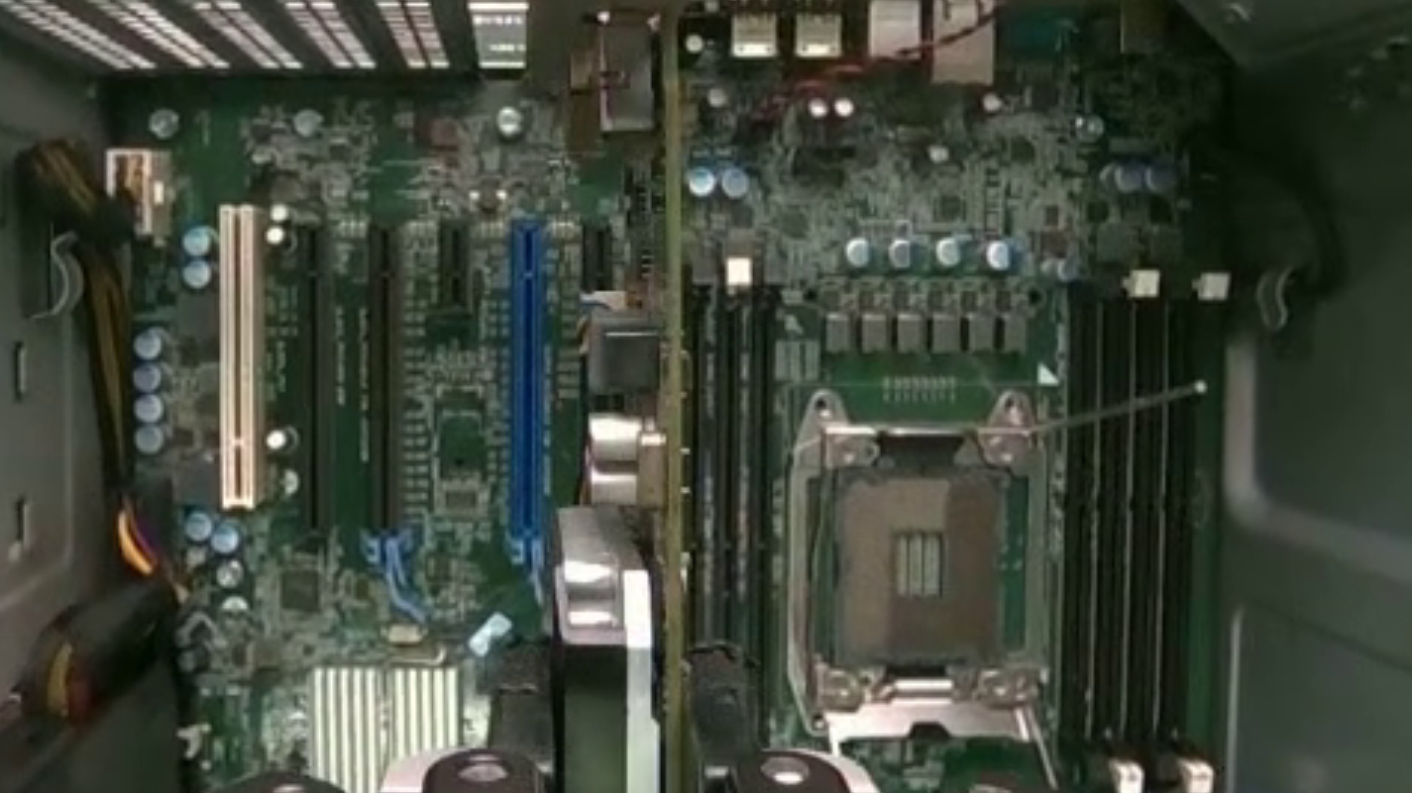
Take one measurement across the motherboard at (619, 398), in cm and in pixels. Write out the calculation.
Actual span ≈ 31.5 cm
Edge pixels: (138, 405), (1214, 390)
Apparent span = sqrt((1214 - 138)^2 + (405 - 390)^2) = 1076 px
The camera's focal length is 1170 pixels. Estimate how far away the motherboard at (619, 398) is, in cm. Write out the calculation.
Depth = focal length * actual span / apparent span = 1170 * 31.5 / 1076 = 34.3 cm
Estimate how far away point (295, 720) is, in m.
0.344
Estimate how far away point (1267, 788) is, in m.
0.328
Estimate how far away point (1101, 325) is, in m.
0.343
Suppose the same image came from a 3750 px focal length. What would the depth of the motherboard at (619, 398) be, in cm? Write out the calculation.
Depth = focal length * actual span / apparent span = 3750 * 31.5 / 1076 = 109.8 cm
